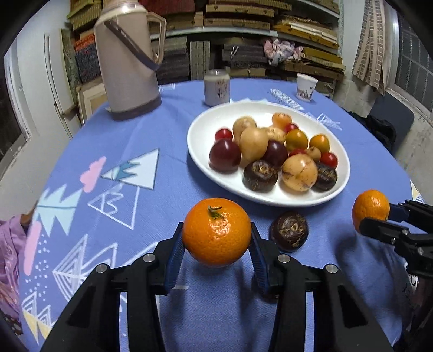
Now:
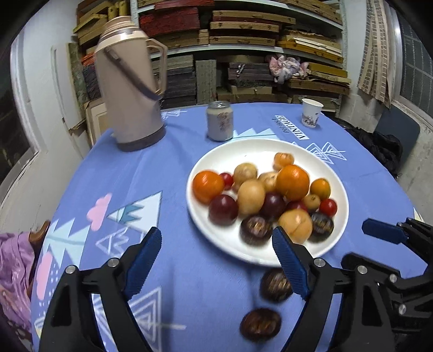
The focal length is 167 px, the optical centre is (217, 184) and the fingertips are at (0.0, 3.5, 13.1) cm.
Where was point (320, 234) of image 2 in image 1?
[325, 181]
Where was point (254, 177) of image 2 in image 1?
[255, 128]
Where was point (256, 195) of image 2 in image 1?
[259, 139]
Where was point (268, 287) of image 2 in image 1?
[279, 232]
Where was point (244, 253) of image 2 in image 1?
[251, 193]
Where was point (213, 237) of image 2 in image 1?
[217, 178]
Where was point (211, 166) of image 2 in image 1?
[210, 123]
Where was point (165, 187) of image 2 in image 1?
[162, 145]
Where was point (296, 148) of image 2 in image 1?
[292, 111]
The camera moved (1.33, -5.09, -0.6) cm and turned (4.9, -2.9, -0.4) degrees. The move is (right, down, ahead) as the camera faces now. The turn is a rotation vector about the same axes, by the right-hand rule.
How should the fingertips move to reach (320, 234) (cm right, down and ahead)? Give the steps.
In image 1: (325, 181)
Lens distortion: too large to triangulate
Estimated depth ≈ 17.5 cm
Right of the camera ≈ 13.1 cm
Down from the camera ≈ 6.3 cm
From the fingertips = (right, down, depth) - fingertips = (13.1, 6.3, 17.5) - (0.0, 3.5, 13.1) = (13.1, 2.8, 4.4) cm
Is that point where the fingertips would close? no
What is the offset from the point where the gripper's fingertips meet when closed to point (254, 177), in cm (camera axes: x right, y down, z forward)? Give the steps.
In image 1: (255, 128)
Lens distortion: too large to triangulate
Estimated depth ≈ 23.6 cm
Right of the camera ≈ 5.4 cm
Down from the camera ≈ -1.0 cm
From the fingertips = (right, down, depth) - fingertips = (5.4, -1.0, 23.6) - (0.0, 3.5, 13.1) = (5.4, -4.5, 10.5) cm
Is that point where the fingertips would close? no
